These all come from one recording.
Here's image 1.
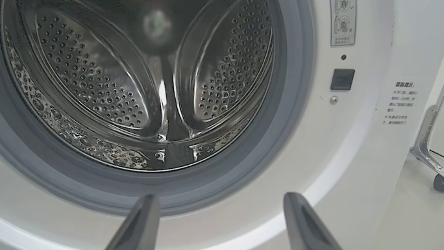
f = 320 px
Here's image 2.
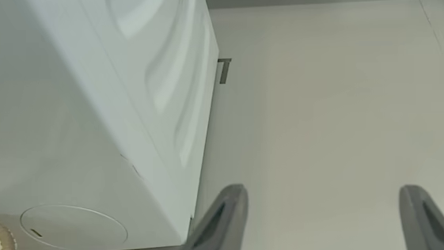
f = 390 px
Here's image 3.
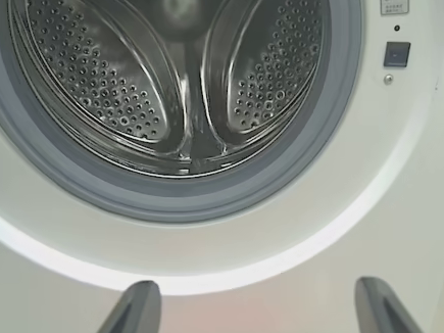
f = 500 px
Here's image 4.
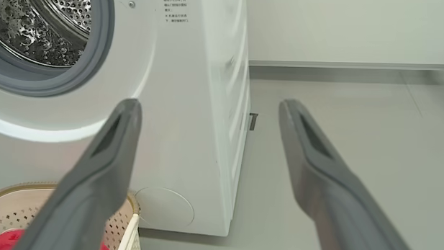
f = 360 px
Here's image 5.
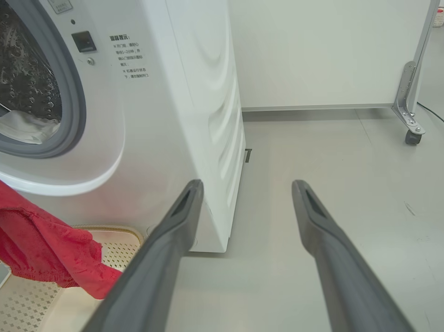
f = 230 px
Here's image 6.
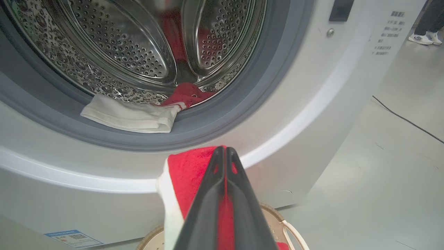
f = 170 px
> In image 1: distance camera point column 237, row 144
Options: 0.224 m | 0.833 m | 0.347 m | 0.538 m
0.347 m
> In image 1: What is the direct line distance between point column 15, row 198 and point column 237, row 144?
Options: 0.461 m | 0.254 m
0.254 m
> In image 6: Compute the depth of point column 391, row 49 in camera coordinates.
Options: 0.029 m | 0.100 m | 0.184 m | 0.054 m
0.184 m
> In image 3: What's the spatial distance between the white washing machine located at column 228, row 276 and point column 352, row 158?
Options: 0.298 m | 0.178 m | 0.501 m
0.178 m
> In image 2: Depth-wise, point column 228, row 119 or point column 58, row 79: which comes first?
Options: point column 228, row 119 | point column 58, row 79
point column 58, row 79
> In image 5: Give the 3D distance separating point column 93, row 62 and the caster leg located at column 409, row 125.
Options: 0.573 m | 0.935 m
0.935 m
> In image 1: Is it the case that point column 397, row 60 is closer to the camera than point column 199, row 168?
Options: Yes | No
Yes
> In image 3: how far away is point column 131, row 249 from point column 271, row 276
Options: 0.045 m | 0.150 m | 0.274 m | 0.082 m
0.150 m
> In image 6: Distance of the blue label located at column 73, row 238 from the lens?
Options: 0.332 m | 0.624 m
0.332 m
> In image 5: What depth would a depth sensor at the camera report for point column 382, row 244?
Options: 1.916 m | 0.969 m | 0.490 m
0.490 m
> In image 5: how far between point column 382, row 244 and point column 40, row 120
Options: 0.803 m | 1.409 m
0.803 m
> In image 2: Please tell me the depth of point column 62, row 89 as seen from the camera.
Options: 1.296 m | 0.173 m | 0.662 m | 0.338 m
0.338 m
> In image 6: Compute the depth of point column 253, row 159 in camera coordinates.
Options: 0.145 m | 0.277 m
0.277 m
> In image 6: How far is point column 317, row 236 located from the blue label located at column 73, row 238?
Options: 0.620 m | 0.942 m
0.620 m
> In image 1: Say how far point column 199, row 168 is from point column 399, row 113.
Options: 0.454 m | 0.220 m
0.220 m
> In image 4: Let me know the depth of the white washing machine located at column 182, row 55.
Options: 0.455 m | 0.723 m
0.455 m
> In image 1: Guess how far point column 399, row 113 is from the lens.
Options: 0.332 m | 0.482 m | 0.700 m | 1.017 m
0.332 m
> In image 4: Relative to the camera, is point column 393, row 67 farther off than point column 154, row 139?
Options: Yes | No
Yes
